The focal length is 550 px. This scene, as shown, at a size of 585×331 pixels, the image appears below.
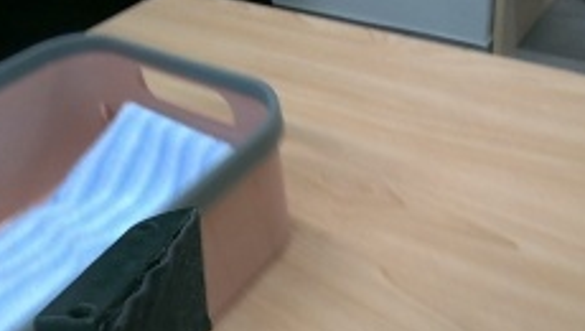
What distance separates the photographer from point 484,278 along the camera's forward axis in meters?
0.28

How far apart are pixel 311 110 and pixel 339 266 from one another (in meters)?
0.16

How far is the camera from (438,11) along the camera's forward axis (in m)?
1.49

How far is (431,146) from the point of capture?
0.37 meters

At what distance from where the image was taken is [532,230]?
296mm

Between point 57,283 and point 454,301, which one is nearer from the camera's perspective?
point 454,301

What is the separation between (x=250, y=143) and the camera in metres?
0.25

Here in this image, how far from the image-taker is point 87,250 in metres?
0.31

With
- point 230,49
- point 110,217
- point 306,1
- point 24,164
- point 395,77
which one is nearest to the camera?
point 110,217

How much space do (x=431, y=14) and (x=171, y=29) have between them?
108.7 centimetres

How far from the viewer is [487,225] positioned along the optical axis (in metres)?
0.30

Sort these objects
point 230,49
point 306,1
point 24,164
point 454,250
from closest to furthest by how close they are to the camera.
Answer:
point 454,250, point 24,164, point 230,49, point 306,1

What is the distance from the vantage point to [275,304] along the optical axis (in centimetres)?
29.0

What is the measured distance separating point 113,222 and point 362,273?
0.14m

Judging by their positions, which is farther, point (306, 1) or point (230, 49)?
point (306, 1)

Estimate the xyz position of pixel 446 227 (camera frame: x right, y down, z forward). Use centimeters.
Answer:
(8.9, 3.6, 31.0)

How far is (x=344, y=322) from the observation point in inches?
10.75

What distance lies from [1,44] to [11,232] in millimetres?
1248

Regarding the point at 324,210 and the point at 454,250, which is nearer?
the point at 454,250

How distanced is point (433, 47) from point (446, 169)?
0.530ft

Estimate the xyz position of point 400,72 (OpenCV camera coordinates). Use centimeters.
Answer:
(8.8, -7.5, 44.7)

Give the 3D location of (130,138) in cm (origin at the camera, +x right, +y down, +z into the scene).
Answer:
(-9.6, -1.5, 34.9)

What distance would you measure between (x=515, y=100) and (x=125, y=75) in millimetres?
268
